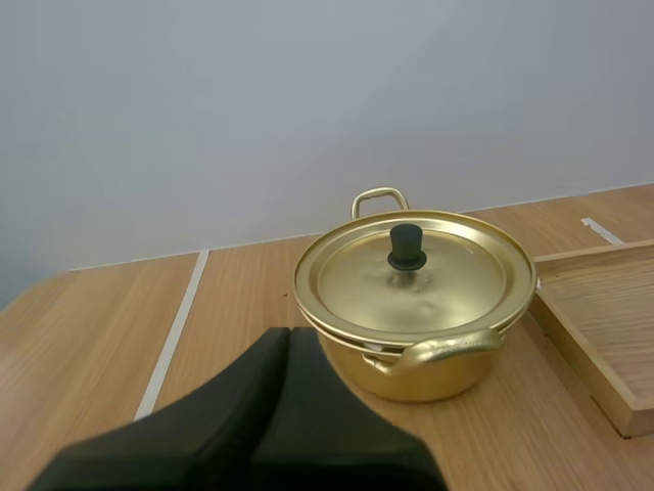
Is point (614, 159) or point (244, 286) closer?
point (244, 286)

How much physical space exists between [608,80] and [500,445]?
0.41 metres

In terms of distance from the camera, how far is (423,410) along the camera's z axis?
0.27m

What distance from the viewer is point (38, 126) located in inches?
16.38

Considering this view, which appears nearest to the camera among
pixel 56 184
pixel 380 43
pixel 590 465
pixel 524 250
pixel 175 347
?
pixel 590 465

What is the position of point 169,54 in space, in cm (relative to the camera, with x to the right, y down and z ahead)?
(-16.4, -18.8, 39.1)

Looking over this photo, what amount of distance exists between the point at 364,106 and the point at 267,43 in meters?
0.12

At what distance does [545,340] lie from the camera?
0.31m

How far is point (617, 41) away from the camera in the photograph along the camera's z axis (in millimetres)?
415

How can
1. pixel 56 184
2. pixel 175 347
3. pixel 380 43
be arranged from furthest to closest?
1. pixel 56 184
2. pixel 380 43
3. pixel 175 347

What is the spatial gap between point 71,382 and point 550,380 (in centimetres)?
37.8

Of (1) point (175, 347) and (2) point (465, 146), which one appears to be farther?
(2) point (465, 146)

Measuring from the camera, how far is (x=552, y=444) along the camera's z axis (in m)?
0.24

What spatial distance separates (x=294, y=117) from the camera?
0.43 meters

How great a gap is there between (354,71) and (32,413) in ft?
1.37

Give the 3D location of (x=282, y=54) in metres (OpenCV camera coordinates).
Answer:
(-0.052, -0.192, 0.399)

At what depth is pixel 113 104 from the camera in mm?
411

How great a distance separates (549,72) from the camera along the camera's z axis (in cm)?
42.6

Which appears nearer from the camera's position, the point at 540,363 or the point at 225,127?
the point at 540,363

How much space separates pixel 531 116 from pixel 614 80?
0.09 metres

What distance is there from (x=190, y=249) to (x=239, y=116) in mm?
182

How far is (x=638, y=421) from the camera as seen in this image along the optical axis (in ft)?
0.76

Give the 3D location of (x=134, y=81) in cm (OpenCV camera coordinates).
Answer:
(-20.4, -16.6, 40.1)
